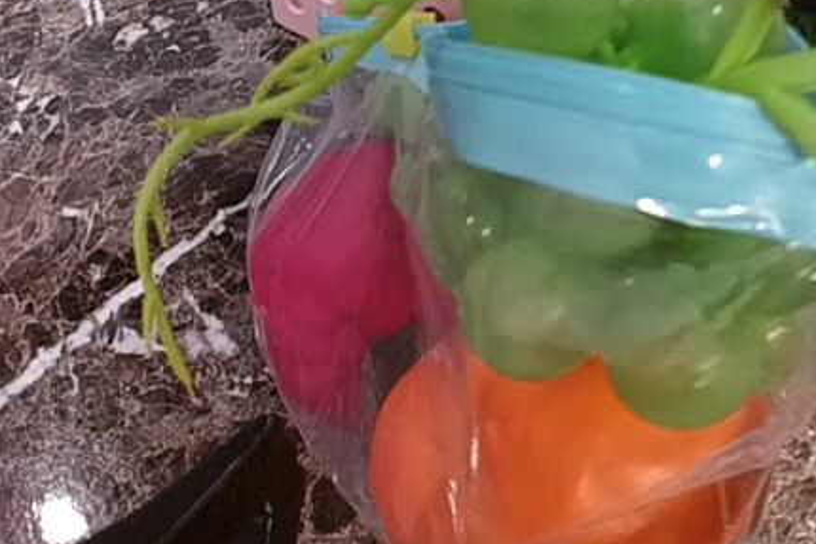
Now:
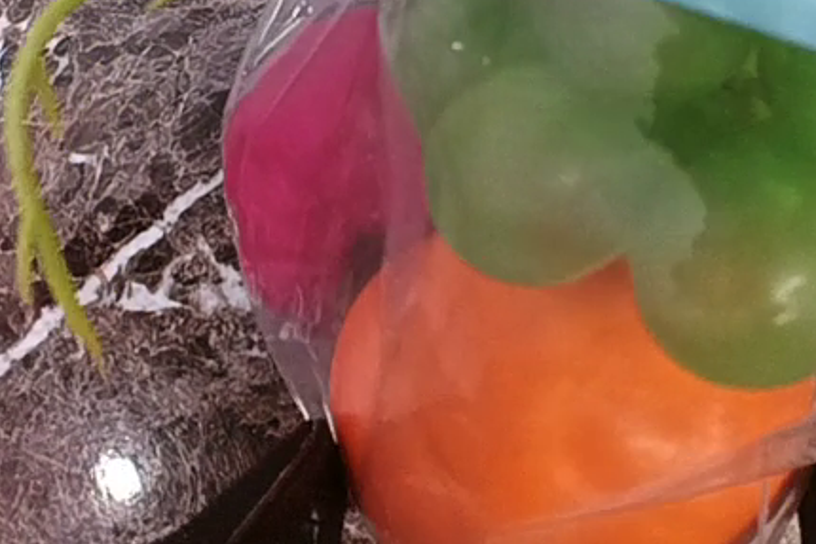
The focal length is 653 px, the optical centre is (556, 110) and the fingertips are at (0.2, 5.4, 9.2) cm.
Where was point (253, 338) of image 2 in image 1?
[234, 379]
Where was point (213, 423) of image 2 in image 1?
[198, 454]
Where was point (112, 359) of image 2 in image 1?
[105, 396]
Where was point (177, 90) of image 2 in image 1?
[162, 153]
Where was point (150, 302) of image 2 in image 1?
[140, 345]
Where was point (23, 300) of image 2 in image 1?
[19, 340]
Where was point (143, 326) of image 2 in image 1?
[133, 368]
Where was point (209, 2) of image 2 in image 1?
[190, 73]
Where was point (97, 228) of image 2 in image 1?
[90, 277]
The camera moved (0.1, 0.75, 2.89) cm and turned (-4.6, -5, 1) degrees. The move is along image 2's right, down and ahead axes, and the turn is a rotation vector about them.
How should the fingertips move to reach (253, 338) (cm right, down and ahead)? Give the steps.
Match in image 1: (234, 379)
Lens distortion: too large to triangulate
Depth by eye ≈ 16.4 cm
Right of the camera ≈ -8.6 cm
Down from the camera ≈ 6.5 cm
From the fingertips = (right, down, depth) − fingertips = (-8.6, 6.5, 16.4) − (0.2, 5.4, 9.2) = (-8.8, 1.1, 7.2) cm
Between the fingers? no
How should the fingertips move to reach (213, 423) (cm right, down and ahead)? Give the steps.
Match in image 1: (198, 454)
Lens distortion: too large to triangulate
Depth by eye ≈ 14.9 cm
Right of the camera ≈ -9.5 cm
Down from the camera ≈ 8.7 cm
From the fingertips = (right, down, depth) − fingertips = (-9.5, 8.7, 14.9) − (0.2, 5.4, 9.2) = (-9.7, 3.3, 5.7) cm
Between the fingers? no
